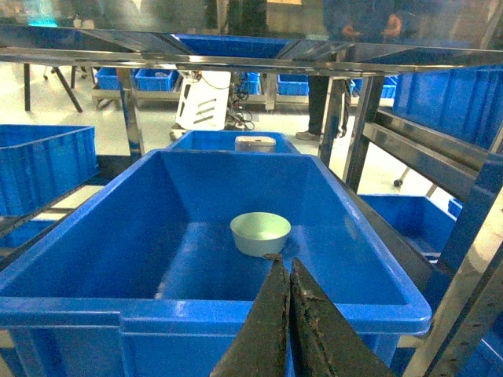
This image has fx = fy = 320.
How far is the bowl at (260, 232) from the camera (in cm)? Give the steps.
Real span ≈ 11.7 cm
Edges: (233, 239), (291, 226)
Span in pixels = sqrt((291 - 233)^2 + (239 - 226)^2) = 59 px
Depth = focal length * real span / span in pixels = 320 * 11.7 / 59 = 63.5 cm
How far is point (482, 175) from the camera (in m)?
0.368
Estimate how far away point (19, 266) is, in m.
0.273
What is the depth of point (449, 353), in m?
0.561
